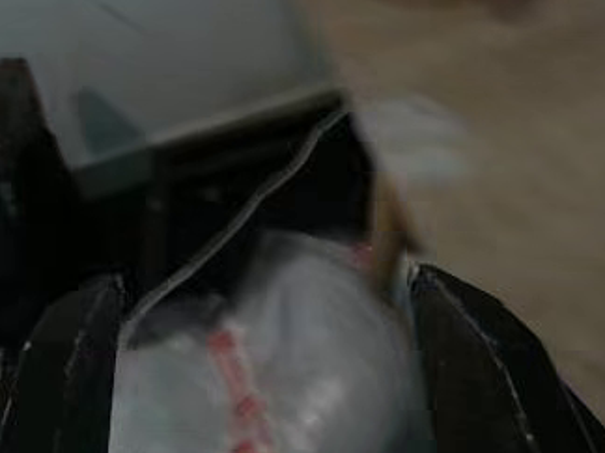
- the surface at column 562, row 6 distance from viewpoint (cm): 32.4
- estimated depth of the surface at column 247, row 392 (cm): 84.9
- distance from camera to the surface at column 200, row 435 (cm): 79.9
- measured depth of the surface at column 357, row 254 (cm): 116.0
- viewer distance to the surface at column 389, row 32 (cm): 34.5
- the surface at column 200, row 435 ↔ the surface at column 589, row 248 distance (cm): 64.4
